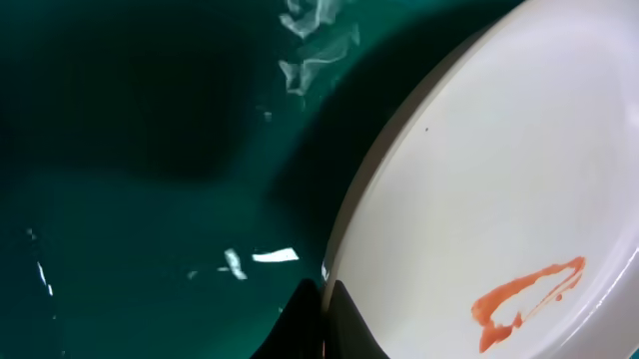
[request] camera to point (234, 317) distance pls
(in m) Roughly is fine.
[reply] The depth is 0.13 m.
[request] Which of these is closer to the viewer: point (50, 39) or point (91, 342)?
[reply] That's point (50, 39).
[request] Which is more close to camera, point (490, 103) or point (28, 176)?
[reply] Point (28, 176) is closest.
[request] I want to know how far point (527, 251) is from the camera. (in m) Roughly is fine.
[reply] 0.15 m, roughly.
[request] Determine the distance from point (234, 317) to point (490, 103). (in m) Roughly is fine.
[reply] Best guess: 0.13 m.
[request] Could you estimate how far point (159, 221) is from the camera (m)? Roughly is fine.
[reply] About 0.11 m from the camera.
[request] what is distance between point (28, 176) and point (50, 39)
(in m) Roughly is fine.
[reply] Approximately 0.04 m.
